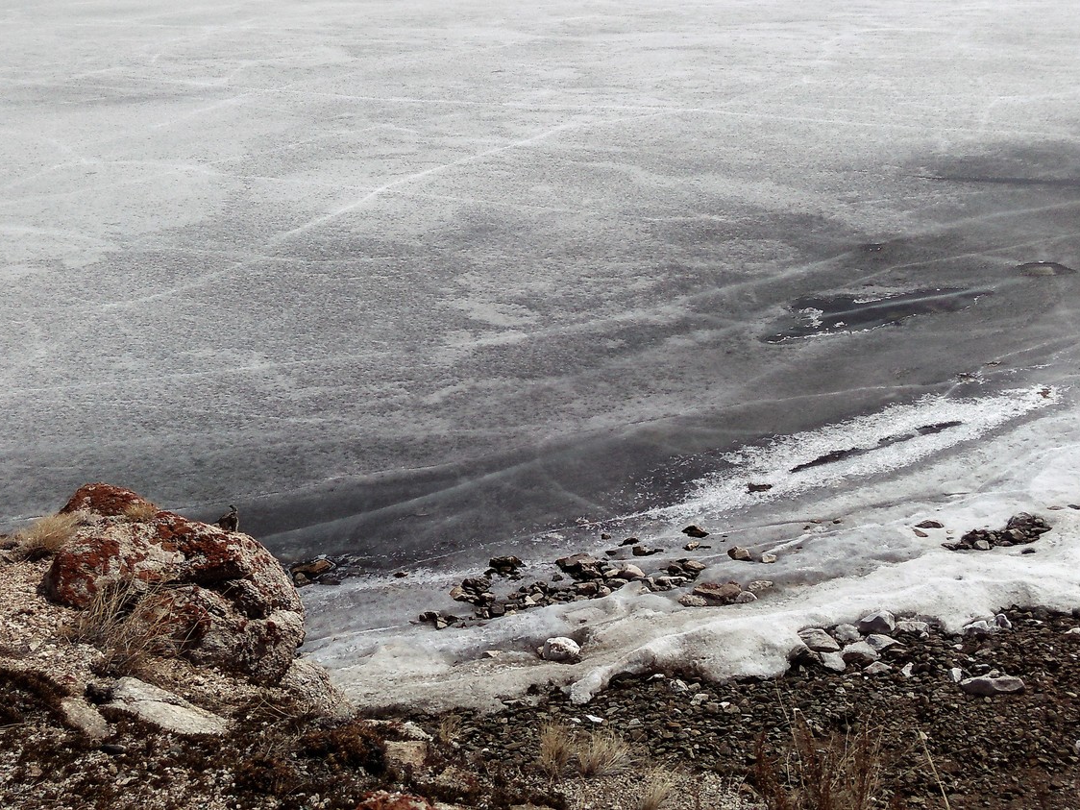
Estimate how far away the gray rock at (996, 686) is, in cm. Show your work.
Edges: (959, 685), (1024, 685)
True size ≈ 21.7 cm
Size in pixels = 1024 − 959 = 65 px
Focal length ≈ 1160 px
Distance from the camera = focal length × true size / size in pixels = 1160 × 21.7 / 65 = 387.3 cm
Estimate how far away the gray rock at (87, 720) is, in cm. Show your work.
Edges: (60, 702), (108, 734)
True size ≈ 16.6 cm
Size in pixels = √((108 − 60)² + (734 − 702)²) = 58 px
Distance from the camera = focal length × true size / size in pixels = 1160 × 16.6 / 58 = 332.0 cm
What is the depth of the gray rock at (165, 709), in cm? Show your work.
Edges: (103, 688), (226, 731)
True size ≈ 38.9 cm
Size in pixels = √((226 − 103)² + (731 − 688)²) = 130 px
Distance from the camera = focal length × true size / size in pixels = 1160 × 38.9 / 130 = 347.1 cm
